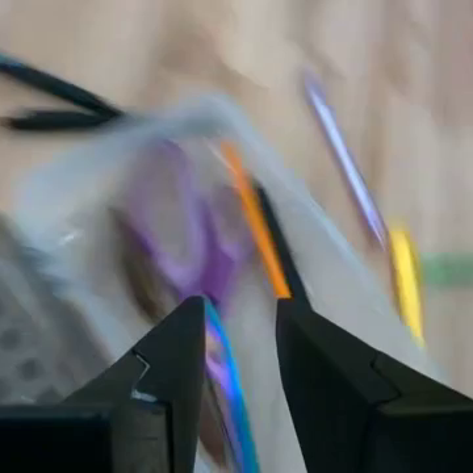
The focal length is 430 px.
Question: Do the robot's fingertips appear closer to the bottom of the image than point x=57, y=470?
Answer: Nope.

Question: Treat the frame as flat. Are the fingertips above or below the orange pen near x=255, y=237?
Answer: Below.

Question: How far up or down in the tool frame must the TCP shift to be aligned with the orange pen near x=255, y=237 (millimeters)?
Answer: 29 mm down.

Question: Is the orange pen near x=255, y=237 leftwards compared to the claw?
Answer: Nope

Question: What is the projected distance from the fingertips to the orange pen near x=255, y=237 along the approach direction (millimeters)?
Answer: 142 mm forward.

